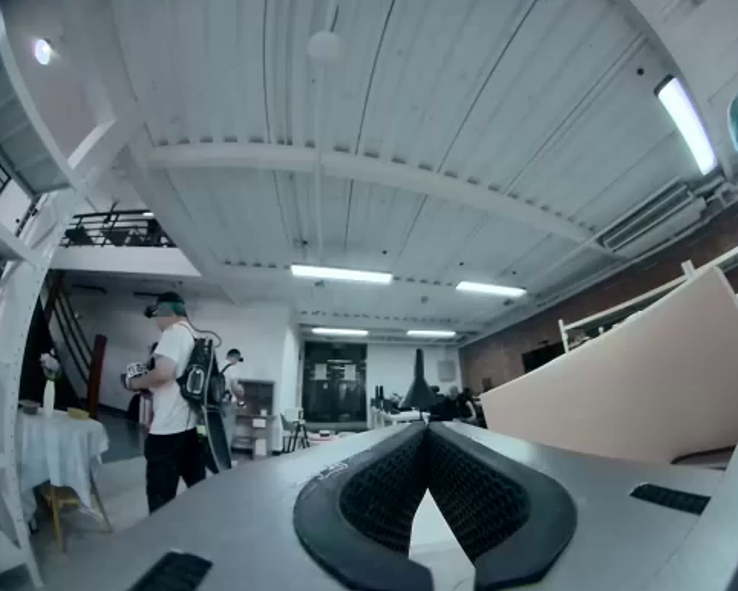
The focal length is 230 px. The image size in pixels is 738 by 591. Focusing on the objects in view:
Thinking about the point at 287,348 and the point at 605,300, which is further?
the point at 287,348

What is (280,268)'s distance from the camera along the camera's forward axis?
364.5 centimetres

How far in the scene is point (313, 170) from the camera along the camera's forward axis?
181.3 cm

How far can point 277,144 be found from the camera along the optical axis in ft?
5.824

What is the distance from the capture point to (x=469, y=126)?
1.474 metres

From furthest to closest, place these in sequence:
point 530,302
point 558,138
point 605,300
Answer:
point 530,302 → point 605,300 → point 558,138

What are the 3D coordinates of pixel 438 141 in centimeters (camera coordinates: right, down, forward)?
(51.6, -127.9, 165.4)

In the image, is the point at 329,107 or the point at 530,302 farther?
the point at 530,302

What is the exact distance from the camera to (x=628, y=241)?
1.740 m

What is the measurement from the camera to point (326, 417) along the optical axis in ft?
17.071

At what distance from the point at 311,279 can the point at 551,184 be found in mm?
3621

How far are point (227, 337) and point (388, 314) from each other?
3377mm

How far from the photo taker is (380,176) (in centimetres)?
184.0

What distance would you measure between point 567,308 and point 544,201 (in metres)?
2.648

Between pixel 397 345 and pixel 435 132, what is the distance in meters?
5.085

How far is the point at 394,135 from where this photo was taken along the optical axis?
166.6 centimetres

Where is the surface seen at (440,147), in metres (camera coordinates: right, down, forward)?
(0.544, -1.256, 1.703)

